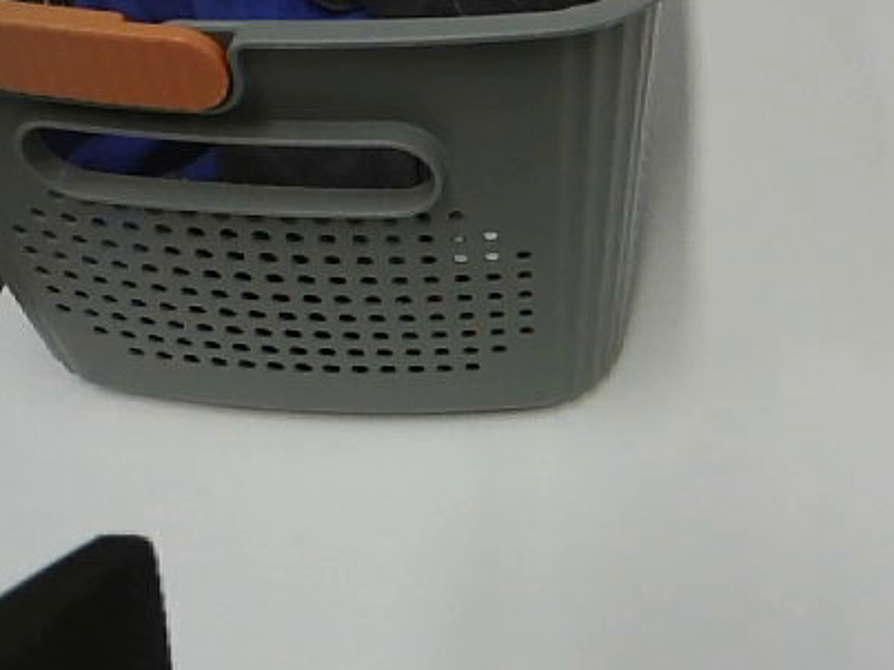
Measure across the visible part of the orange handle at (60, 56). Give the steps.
True size ≈ 2.5 cm
Edge pixels: (54, 99), (67, 7)
Size in pixels = √((67 − 54)² + (99 − 7)²) = 93 px
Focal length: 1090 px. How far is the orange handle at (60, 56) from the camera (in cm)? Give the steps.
Depth = focal length × true size / size in pixels = 1090 × 2.5 / 93 = 29.3 cm
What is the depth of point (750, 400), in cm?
43.8
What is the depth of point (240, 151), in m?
0.433
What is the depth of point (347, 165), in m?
0.431
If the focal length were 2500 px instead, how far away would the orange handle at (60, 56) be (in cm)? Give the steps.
Depth = focal length × true size / size in pixels = 2500 × 2.5 / 93 = 67.2 cm
